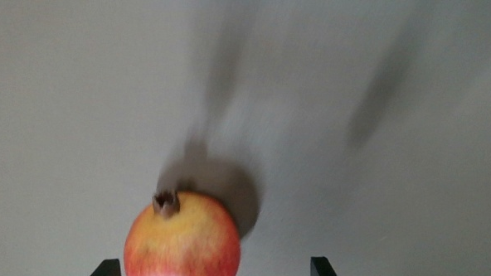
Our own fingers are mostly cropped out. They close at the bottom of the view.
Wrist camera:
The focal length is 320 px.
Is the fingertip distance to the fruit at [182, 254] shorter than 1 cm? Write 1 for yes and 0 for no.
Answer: 0
